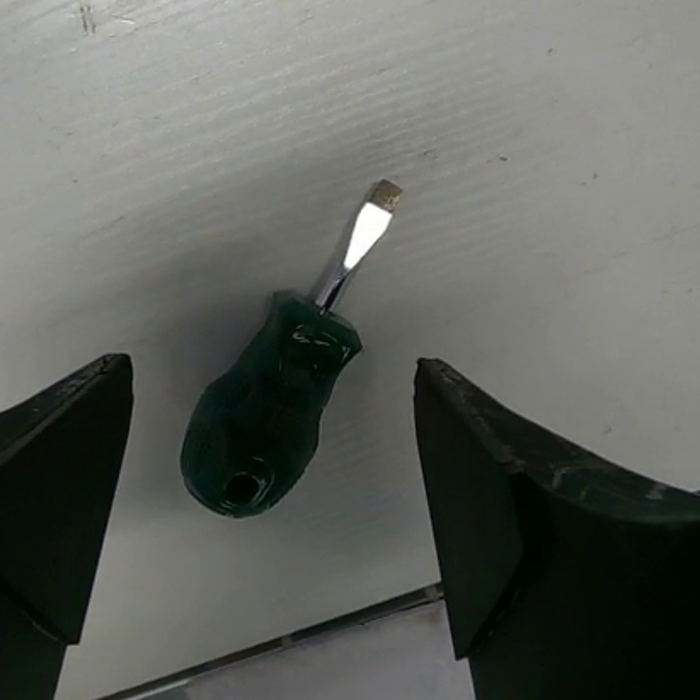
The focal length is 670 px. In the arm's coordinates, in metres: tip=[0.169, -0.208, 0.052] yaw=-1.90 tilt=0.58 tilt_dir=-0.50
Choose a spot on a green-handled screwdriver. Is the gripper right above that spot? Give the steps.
Green-handled screwdriver: at (251, 436)
Going straight down, the gripper lands at: (263, 334)
Offset right in the picture ≈ -0.004 m
Offset up in the picture ≈ -0.023 m
Picture right, in the arm's axes = (cos(yaw), sin(yaw)) = (cos(-1.90), sin(-1.90)) = (-0.323, -0.946)
Picture up, in the arm's axes = (-sin(yaw), cos(yaw)) = (0.946, -0.323)
Move = offset right * picture right + offset up * picture up = -0.004 * (-0.323, -0.946) + (-0.023) * (0.946, -0.323) = (-0.020, 0.011) m
New position = tip + move = (0.169, -0.208) + (-0.020, 0.011) = (0.149, -0.197) m
Distance to move = sqrt((-0.020)^2 + 0.011^2) = 0.023 m
Lined up (within 0.02 m)? 0.023 >= 0.02, so no
